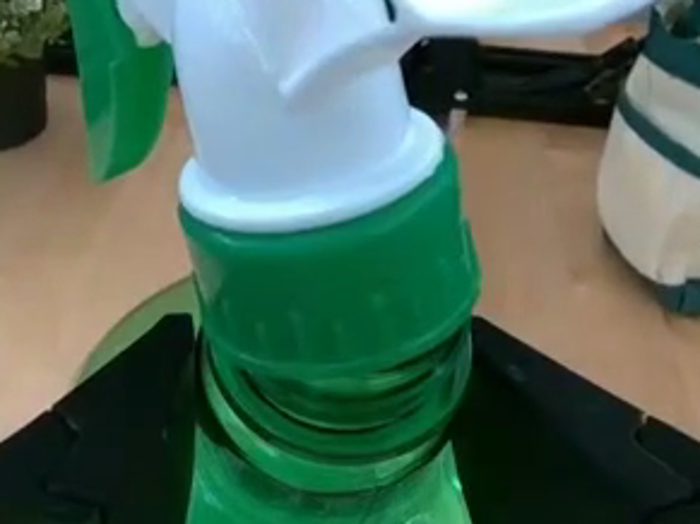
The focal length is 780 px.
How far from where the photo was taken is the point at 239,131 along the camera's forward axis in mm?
77

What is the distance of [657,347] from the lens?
449 mm

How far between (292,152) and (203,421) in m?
0.04

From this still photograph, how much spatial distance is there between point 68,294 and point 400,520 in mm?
374

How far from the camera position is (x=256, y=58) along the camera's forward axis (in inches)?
2.91

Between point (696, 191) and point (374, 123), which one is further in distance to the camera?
point (696, 191)

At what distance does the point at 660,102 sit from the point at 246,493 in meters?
0.37

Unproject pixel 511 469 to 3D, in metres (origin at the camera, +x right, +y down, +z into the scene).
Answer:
(0.017, 0.022, 0.086)

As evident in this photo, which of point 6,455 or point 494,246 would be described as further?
point 494,246

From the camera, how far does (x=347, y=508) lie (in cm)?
9.5

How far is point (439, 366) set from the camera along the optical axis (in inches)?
3.50

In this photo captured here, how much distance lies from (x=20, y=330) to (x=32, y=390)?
0.04 m

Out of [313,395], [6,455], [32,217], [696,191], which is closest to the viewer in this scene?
[6,455]

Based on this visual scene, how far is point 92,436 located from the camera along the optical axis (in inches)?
2.66

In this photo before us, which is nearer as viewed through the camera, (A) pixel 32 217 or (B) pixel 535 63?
(A) pixel 32 217

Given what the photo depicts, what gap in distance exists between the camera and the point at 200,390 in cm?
9.2

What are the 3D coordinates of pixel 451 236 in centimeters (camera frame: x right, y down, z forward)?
(1.0, -0.3, 8.4)

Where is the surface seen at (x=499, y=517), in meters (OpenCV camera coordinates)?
(0.016, 0.028, 0.090)

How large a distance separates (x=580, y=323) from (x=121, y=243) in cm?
27.2

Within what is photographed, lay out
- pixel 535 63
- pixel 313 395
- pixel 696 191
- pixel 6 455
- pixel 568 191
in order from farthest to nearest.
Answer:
pixel 535 63
pixel 568 191
pixel 696 191
pixel 313 395
pixel 6 455

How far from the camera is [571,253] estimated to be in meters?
0.50

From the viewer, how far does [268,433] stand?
8.9 centimetres

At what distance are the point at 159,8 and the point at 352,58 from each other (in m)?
0.03
